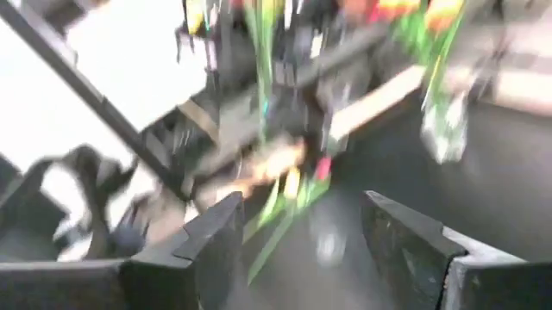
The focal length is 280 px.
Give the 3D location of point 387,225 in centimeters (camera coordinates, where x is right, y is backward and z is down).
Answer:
(3.2, -8.4, 2.1)

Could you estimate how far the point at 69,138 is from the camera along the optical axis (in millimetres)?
3039

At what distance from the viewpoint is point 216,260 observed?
0.070m

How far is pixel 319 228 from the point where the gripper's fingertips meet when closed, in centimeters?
51.9

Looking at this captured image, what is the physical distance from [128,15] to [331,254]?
10.396 feet

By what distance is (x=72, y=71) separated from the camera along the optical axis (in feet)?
1.858

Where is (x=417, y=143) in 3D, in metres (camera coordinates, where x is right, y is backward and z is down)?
(0.321, -0.661, -0.029)

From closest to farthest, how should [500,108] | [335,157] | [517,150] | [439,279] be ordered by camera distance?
[439,279] < [517,150] < [500,108] < [335,157]

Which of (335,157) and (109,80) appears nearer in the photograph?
(335,157)

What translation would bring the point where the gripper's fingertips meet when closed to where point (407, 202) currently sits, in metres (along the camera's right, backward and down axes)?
(0.232, -0.429, 0.072)

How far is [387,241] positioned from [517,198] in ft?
1.596

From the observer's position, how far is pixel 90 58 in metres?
2.822

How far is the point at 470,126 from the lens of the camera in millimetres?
613

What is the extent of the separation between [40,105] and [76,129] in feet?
1.242

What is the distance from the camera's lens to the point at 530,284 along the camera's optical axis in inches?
1.67

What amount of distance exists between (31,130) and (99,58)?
1.039 meters

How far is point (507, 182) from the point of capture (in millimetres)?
464

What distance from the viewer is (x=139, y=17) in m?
2.777

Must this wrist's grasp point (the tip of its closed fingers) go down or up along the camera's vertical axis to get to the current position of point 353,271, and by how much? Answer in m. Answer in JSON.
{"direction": "down", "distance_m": 0.182}

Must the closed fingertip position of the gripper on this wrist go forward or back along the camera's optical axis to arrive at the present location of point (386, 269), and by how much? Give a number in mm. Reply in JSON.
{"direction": "back", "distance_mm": 23}

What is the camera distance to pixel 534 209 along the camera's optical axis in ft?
1.340

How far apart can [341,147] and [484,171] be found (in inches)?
13.89

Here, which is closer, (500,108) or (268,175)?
(500,108)

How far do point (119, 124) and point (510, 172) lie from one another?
0.773 meters

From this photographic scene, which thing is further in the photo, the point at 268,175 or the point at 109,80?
the point at 109,80

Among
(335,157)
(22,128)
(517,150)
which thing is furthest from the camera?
(22,128)

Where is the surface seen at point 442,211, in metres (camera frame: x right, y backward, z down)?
(0.280, -0.483, 0.097)
